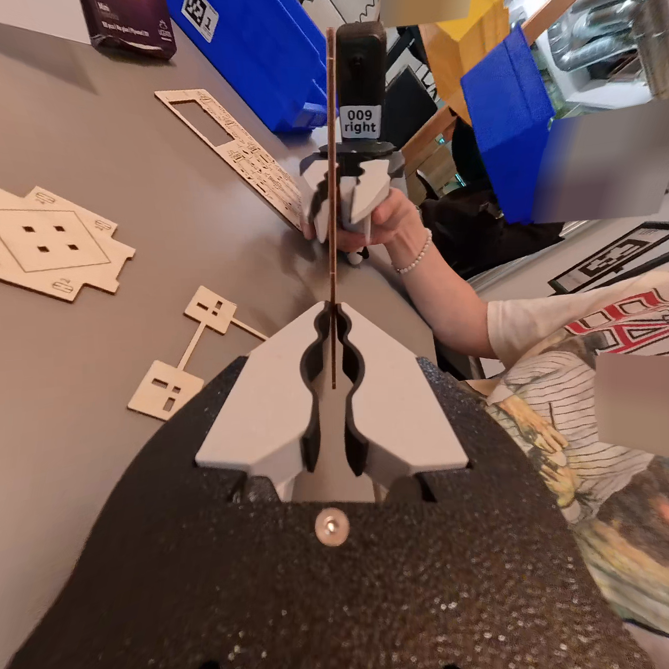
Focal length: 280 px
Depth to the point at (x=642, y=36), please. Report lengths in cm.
I'd estimate 233.8 centimeters.

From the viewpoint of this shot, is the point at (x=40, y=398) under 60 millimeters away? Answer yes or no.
no

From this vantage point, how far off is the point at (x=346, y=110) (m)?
Somewhere near 0.273 meters.

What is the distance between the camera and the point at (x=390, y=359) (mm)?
The depth is 96 millimeters.

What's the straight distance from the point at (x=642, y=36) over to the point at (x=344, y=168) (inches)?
Roughly 158.5 inches.

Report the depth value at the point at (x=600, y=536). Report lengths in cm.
The depth is 22.0 centimeters.

